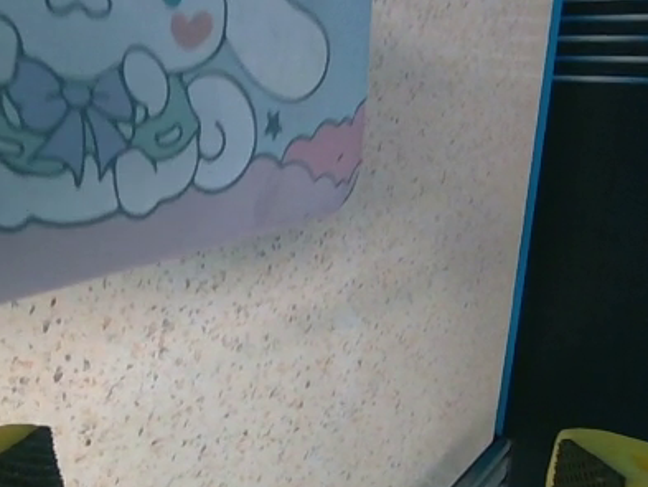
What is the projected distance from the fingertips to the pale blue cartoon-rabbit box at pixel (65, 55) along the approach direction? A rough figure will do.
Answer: 2 centimeters in the pointing direction.
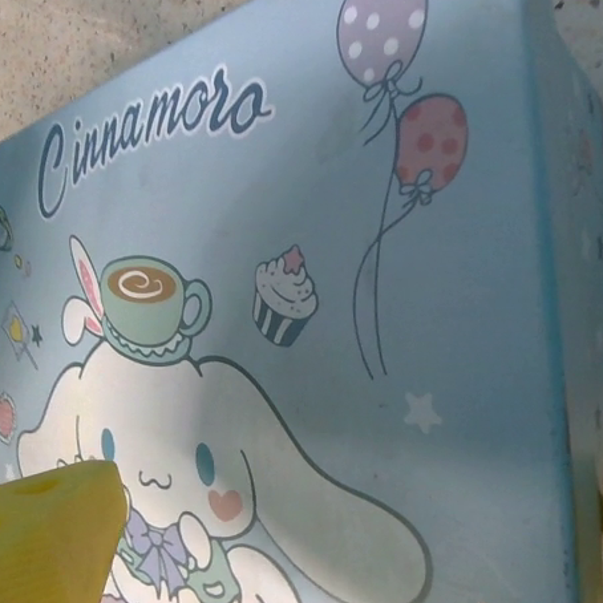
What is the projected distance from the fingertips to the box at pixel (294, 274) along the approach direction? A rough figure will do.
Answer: 1 centimeter in the pointing direction.
